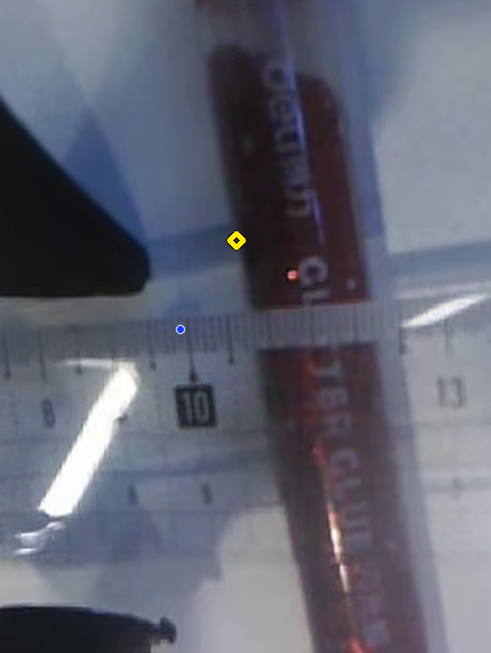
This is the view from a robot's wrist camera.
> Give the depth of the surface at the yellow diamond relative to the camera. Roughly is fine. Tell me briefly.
Looks like 111 millimetres.
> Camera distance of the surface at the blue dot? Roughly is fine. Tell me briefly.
114 millimetres.
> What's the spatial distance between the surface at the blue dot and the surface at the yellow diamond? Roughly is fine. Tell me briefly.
I get 12 millimetres.
